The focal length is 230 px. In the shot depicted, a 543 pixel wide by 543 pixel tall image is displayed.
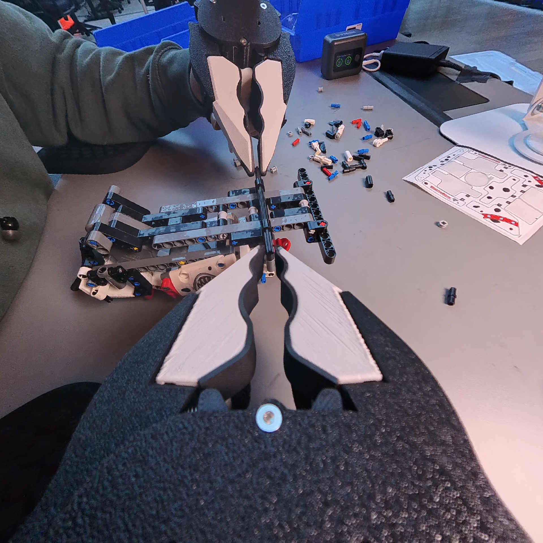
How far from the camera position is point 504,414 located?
0.148 metres

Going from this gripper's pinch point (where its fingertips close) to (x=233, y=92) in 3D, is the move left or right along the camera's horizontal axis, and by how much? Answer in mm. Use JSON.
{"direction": "left", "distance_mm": 32}

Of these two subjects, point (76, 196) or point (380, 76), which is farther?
point (380, 76)

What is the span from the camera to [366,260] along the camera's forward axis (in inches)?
8.79

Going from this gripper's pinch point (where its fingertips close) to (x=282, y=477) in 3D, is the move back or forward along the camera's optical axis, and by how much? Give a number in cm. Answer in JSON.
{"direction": "back", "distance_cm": 11.0}

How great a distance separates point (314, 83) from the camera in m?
0.465

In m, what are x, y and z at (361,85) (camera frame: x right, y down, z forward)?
(0.173, -0.359, 0.440)

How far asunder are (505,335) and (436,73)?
0.526 m

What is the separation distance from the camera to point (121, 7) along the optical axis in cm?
409.3

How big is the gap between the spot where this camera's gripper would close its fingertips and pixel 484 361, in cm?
17.5

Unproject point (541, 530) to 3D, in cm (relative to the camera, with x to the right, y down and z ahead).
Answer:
(14.2, 13.7, 12.0)

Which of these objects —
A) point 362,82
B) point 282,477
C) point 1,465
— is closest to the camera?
point 282,477

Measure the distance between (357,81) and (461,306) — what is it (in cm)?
48.3

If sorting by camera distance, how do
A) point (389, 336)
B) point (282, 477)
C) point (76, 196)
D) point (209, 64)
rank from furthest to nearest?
1. point (76, 196)
2. point (209, 64)
3. point (389, 336)
4. point (282, 477)

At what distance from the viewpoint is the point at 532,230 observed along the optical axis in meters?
0.223

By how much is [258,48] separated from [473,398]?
32.2cm

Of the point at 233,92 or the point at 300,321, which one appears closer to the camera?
the point at 300,321

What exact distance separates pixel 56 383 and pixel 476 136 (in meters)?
0.547

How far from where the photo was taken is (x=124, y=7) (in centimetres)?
414.5

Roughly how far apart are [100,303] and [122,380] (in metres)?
0.204

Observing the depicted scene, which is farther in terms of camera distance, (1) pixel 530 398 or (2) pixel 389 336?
(1) pixel 530 398

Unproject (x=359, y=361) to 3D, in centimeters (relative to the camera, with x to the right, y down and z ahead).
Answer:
(2.7, 2.7, 6.9)

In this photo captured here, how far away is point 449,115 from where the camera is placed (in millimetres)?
355

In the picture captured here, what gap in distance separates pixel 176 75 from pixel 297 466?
37.8 centimetres

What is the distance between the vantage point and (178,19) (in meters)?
0.528

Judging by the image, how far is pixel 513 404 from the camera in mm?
151

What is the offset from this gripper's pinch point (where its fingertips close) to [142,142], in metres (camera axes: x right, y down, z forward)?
(-0.209, -0.195, 0.217)
